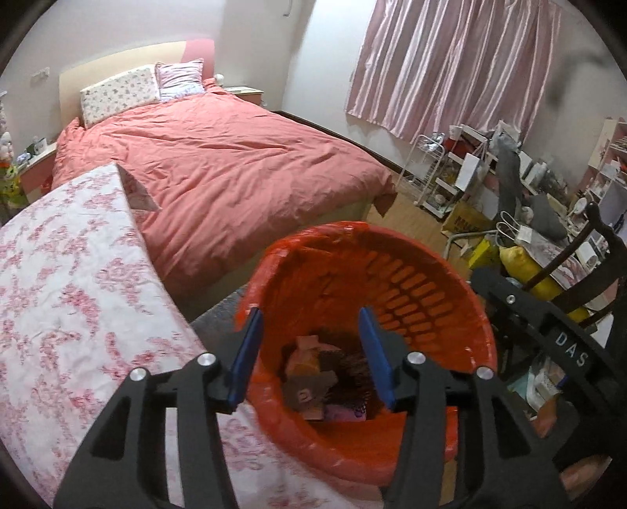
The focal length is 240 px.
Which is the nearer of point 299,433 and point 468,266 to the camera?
point 299,433

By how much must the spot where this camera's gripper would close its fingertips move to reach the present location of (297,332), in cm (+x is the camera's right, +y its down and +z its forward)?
(-2.4, 8.9, 24.8)

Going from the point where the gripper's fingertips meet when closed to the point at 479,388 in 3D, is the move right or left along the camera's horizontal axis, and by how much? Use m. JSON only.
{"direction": "right", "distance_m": 0.055}

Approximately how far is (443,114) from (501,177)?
1.102 metres

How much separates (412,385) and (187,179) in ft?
2.791

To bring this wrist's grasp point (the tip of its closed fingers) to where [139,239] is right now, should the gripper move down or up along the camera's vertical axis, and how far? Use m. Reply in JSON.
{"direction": "up", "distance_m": 0.052}

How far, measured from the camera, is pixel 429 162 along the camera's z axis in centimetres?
197.1

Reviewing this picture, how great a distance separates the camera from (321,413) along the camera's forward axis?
0.322m

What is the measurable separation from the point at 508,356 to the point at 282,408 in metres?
1.341

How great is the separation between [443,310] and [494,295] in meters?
0.194

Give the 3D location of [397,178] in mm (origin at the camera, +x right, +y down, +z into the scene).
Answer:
(825, -753, 2169)

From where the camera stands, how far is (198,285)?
547 millimetres

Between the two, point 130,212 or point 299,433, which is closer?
point 299,433

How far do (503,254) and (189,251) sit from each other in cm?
123.2

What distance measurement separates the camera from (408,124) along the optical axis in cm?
188.3

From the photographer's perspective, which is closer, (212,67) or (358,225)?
(358,225)

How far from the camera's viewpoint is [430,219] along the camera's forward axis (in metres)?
1.818

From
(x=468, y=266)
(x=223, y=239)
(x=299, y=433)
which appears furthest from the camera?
(x=468, y=266)

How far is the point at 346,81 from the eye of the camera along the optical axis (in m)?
2.107

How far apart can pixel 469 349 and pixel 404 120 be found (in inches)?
88.63

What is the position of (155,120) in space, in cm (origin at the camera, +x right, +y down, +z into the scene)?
(-100.9, -87.4, 112.1)

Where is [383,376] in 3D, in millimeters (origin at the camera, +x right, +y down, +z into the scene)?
(25, 43, 76)

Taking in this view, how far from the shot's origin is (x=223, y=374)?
0.071 m

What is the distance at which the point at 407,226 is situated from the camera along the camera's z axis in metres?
1.660

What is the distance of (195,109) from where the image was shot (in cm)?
129.0

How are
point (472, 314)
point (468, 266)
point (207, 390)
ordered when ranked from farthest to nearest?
point (468, 266), point (472, 314), point (207, 390)

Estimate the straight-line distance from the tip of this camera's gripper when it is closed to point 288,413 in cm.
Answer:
8.1
